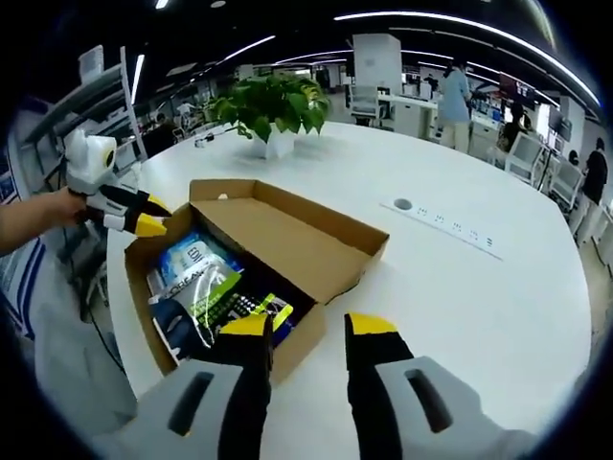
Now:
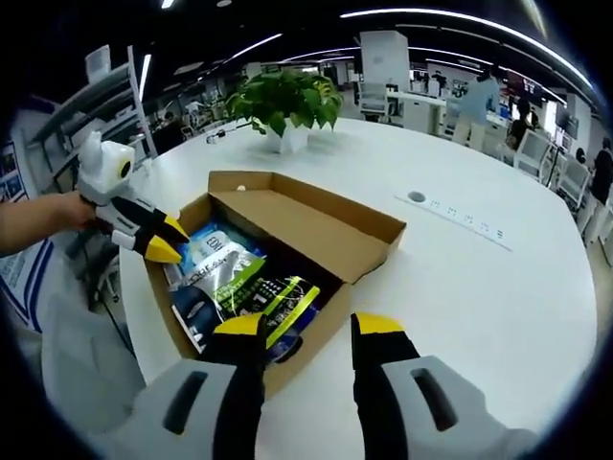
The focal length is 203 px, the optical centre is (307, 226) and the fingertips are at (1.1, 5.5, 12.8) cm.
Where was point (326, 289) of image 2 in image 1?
[298, 308]
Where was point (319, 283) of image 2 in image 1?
[292, 301]
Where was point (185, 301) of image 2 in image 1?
[165, 314]
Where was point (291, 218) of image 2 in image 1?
[270, 229]
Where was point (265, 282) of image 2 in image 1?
[240, 298]
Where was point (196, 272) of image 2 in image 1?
[176, 285]
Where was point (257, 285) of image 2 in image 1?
[232, 300]
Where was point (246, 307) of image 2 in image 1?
[221, 324]
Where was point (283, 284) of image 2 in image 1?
[257, 301]
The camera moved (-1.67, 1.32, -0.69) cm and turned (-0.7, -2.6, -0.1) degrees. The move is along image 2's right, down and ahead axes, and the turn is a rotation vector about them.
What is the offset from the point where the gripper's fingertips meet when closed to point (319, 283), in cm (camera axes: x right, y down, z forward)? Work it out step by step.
Same point in image 1: (292, 301)
Lens distortion: small
With the camera's turn undone = (292, 301) rotated by (0.7, 2.6, 0.1) degrees = (301, 298)
Shift in x = 301 - 319 = -18 px
Pixels from centre = 301 - 307 = -6 px
Depth = (focal length * move right - pixels from centre * move ahead) / shift = (203 * (-1.67) - (-6) * (-0.69)) / (-18) = (-339.01 - 4.14) / (-18) = -343.15 / (-18) = 19.1 cm
Right of the camera ≈ 1.2 cm
Down from the camera ≈ 5.5 cm
From the fingertips = (right, down, depth) - fingertips = (1.2, 5.5, 19.1) - (1.1, 5.5, 12.8) = (0.1, 0.0, 6.3) cm
Between the fingers? no
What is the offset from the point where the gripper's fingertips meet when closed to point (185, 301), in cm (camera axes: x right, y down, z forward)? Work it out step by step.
Same point in image 1: (165, 314)
Lens distortion: too large to triangulate
Estimated depth ≈ 18.7 cm
Right of the camera ≈ -13.8 cm
Down from the camera ≈ 8.4 cm
From the fingertips = (right, down, depth) - fingertips = (-13.8, 8.4, 18.7) - (1.1, 5.5, 12.8) = (-14.9, 2.9, 5.9) cm
Between the fingers? no
